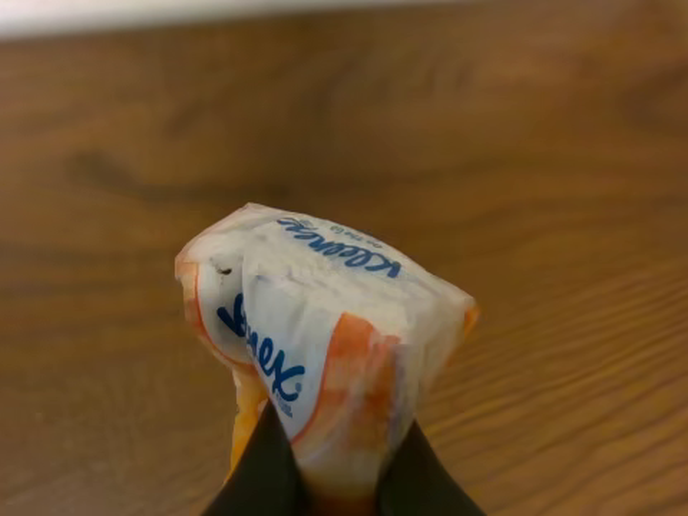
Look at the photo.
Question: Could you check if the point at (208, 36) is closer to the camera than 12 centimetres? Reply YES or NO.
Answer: NO.

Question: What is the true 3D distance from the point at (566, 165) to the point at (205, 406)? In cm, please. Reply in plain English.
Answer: Around 24.3 centimetres.

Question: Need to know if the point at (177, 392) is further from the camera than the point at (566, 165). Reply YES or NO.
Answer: NO.

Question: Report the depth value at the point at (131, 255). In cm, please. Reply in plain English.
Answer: Close to 21.0 centimetres.

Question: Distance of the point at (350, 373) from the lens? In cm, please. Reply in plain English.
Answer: 6.6 centimetres or so.

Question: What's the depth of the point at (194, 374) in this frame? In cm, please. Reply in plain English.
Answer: 20.6 centimetres, roughly.

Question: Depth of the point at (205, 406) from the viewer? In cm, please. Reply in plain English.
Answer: Close to 20.4 centimetres.

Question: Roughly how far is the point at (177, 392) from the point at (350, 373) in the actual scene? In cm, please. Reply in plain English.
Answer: Roughly 16.1 centimetres.

